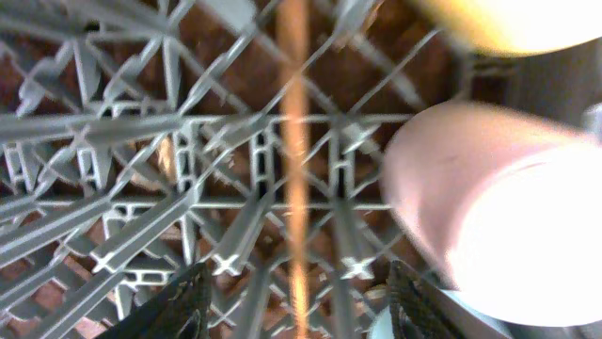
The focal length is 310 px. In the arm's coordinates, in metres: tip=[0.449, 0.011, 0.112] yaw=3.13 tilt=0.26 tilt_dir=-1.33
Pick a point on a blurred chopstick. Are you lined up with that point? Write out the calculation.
Blurred chopstick: pixel (296, 170)
Spot straight below the gripper: (310, 190)
Gap right in the image ≈ -0.009 m
Gap up in the image ≈ 0.013 m
Image right, in the arm's axes = (cos(yaw), sin(yaw)) = (cos(3.13), sin(3.13)) = (-1.000, 0.012)
Image up, in the arm's axes = (-sin(yaw), cos(yaw)) = (-0.012, -1.000)
Move = gap right · image right + gap up · image up = -0.009 · (-1.000, 0.012) + 0.013 · (-0.012, -1.000) = (0.009, -0.013) m
New position = tip + move = (0.449, 0.011) + (0.009, -0.013) = (0.458, -0.002) m
Length of the move = √(0.009² + (-0.013)²) = 0.016 m
Lined up (within 0.02 m)? 0.016 < 0.02, so yes
